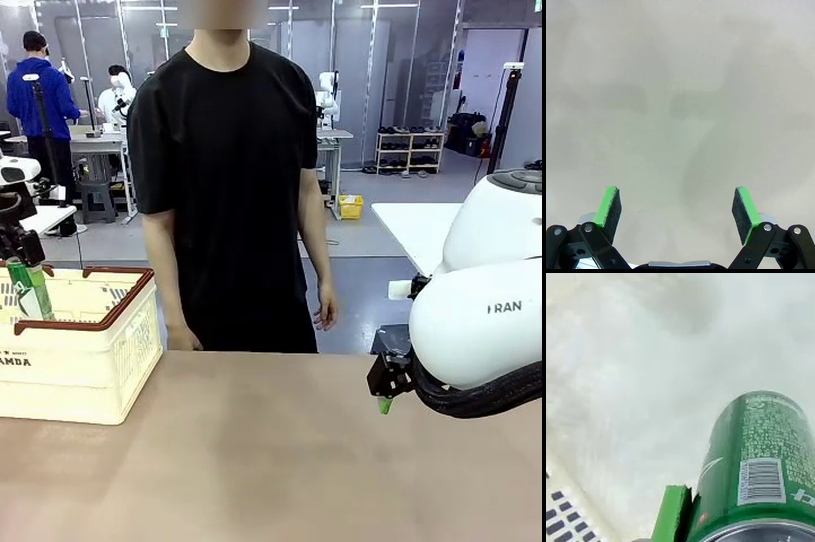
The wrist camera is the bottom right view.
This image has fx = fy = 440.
(1) I'd like to know the distance between the can at (767, 459) and the bare basket floor at (744, 296).
Solution: Roughly 23.4 centimetres.
(2) Looking at this photo, what's the depth of the spot at pixel (750, 322)?
Solution: Roughly 34.7 centimetres.
(3) What's the camera-distance offset of the spot at pixel (589, 373) beyond the can at (767, 459)?
Solution: Roughly 23.7 centimetres.
(4) Measure how far the spot at pixel (601, 399) and the spot at pixel (750, 322) are from each other.
Solution: Roughly 14.3 centimetres.
(5) Identify the one closer to the camera: the spot at pixel (781, 339) or the spot at pixel (813, 501).
Solution: The spot at pixel (813, 501).
(6) Tell me how far into the scene the spot at pixel (601, 399) sits, measured from the camera.
Solution: Roughly 37.6 centimetres.
